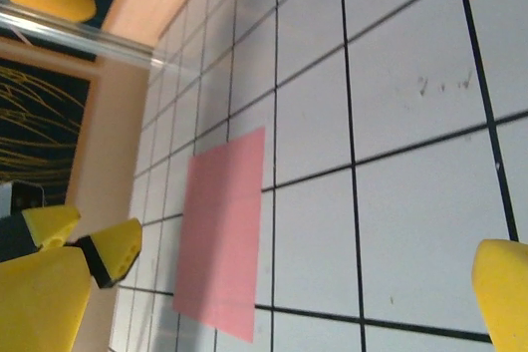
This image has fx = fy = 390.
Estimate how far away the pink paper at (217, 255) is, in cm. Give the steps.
Physical size ~ 19.1 cm
Edges: (213, 325), (224, 145)
Size in the image = sqrt((224 - 213)**2 + (325 - 145)**2) = 180 px
Depth = focal length * physical size / size in the image = 390 * 19.1 / 180 = 41.4 cm
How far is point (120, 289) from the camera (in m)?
0.71
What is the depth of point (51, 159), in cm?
78.6
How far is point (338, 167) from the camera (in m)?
0.29
